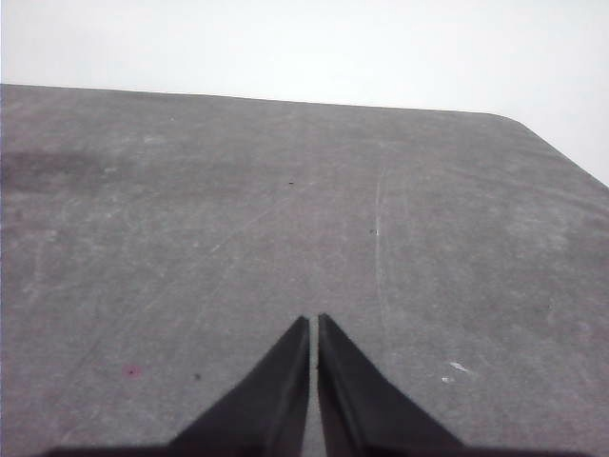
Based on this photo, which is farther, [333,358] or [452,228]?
[452,228]

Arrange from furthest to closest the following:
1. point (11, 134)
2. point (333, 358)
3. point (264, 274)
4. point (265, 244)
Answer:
point (11, 134), point (265, 244), point (264, 274), point (333, 358)

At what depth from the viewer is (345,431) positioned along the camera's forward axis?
7.7 centimetres

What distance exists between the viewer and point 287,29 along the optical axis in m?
0.64

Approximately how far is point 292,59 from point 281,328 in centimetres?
50.1

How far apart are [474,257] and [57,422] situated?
0.31m

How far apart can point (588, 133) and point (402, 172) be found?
440 millimetres

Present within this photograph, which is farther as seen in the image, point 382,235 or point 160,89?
point 160,89

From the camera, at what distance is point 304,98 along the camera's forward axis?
0.70 meters

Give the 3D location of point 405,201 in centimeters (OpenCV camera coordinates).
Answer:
(9.5, -2.7, 44.2)

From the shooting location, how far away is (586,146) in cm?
74.6

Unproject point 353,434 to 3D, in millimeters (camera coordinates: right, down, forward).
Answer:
(7, 34, 71)

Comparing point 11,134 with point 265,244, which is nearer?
point 265,244

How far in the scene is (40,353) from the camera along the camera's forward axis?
249mm

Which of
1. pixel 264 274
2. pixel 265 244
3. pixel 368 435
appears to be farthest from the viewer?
pixel 265 244

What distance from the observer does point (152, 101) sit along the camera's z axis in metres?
0.64

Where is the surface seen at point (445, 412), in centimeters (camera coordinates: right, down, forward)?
(7.3, 10.2, 23.8)

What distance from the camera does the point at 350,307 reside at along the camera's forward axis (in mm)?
303

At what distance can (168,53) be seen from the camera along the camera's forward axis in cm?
65.2

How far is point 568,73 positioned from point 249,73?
19.61 inches

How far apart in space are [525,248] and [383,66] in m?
0.40

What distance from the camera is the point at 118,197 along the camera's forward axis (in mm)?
402

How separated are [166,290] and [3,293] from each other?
10.4 centimetres
